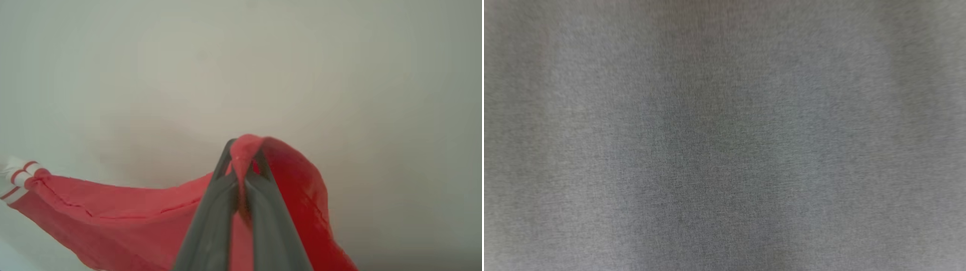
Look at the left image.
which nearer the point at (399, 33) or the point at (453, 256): The point at (399, 33).
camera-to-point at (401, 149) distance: 23.8 cm.
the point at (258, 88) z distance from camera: 26.9 cm.
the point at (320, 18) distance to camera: 21.4 cm.
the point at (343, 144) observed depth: 26.1 cm.
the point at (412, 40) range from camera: 19.4 cm.
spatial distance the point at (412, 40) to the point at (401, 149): 11.2 cm.
